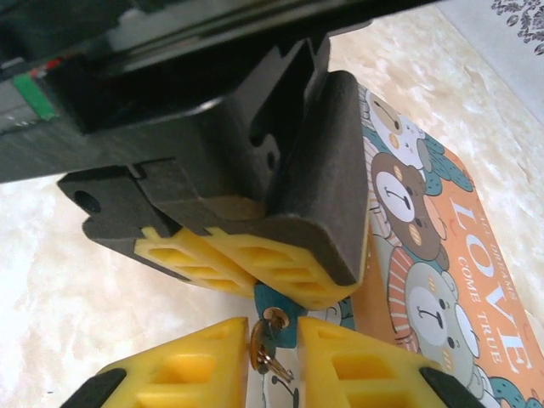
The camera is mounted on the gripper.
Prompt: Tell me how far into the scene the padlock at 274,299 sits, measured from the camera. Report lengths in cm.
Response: Looks like 9.6 centimeters.

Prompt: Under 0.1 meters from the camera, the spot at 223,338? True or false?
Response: True.

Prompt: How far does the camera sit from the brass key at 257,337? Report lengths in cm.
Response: Depth: 9.1 centimeters.

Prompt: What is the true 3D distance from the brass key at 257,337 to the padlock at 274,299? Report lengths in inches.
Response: Close to 0.4 inches.

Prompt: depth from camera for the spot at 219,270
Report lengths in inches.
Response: Close to 3.4 inches.

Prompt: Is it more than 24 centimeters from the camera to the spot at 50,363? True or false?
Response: False.

